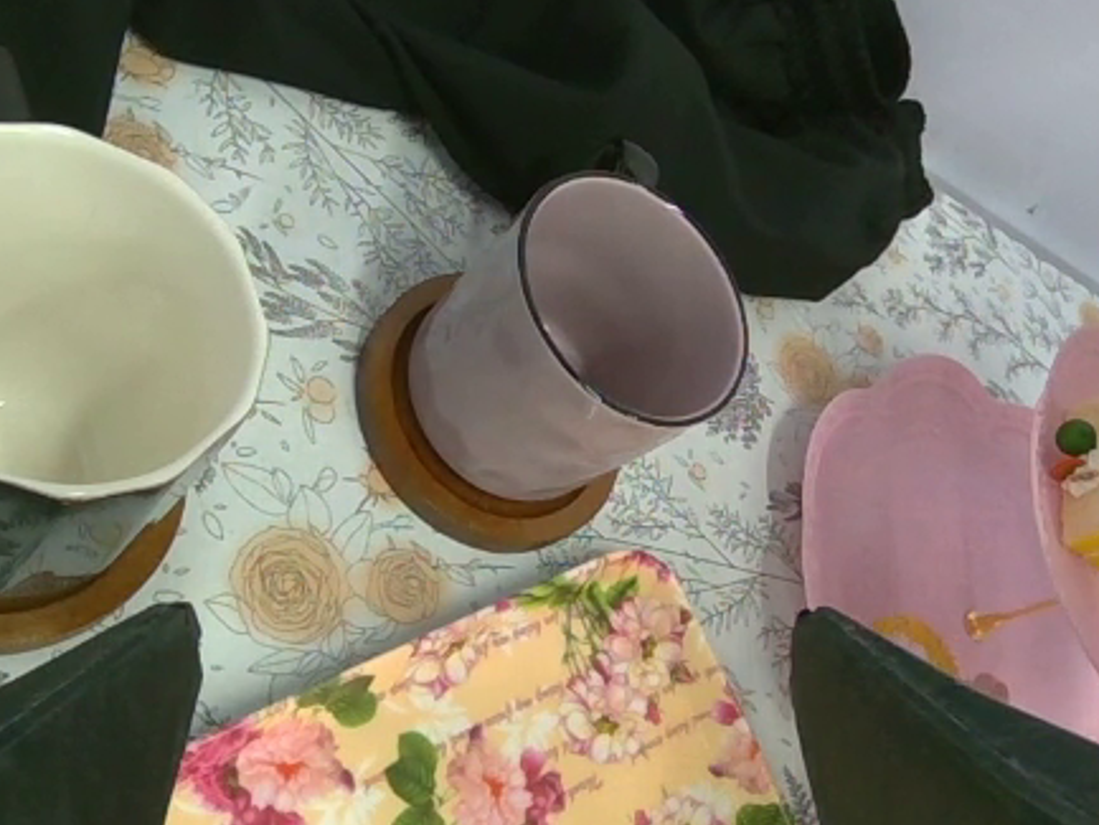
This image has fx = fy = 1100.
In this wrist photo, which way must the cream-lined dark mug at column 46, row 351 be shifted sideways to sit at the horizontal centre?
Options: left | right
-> right
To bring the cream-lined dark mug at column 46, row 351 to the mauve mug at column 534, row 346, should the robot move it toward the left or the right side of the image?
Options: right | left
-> right
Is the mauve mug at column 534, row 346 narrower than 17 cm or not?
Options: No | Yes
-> Yes
